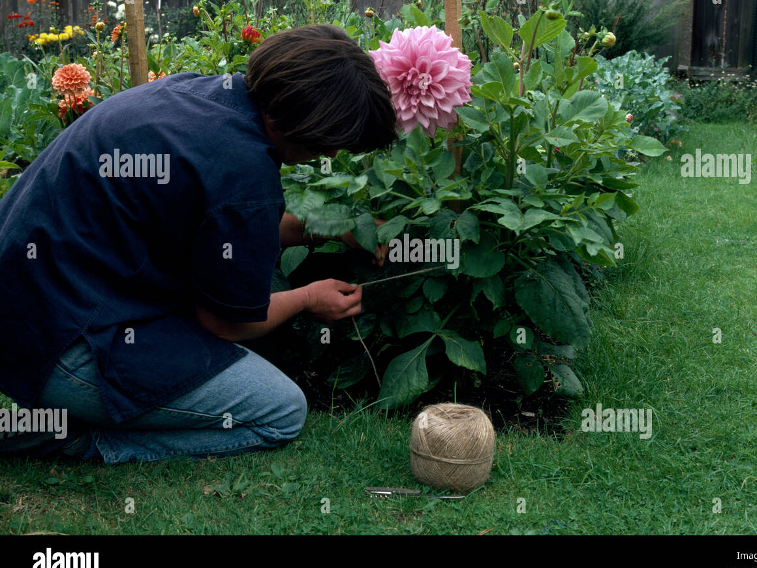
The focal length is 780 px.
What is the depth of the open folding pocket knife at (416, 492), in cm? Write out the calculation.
Edges: (365, 491), (465, 497)
True span across the view ≈ 28.5 cm
Span in the image = √((465 - 365)² + (497 - 491)²) = 100 px
Distance = focal length · true span / span in the image = 780 · 28.5 / 100 = 222.3 cm
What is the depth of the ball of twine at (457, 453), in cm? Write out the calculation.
Edges: (454, 403), (454, 492)
True span across the view ≈ 25.1 cm
Span in the image = 492 - 403 = 89 px
Distance = focal length · true span / span in the image = 780 · 25.1 / 89 = 220.0 cm
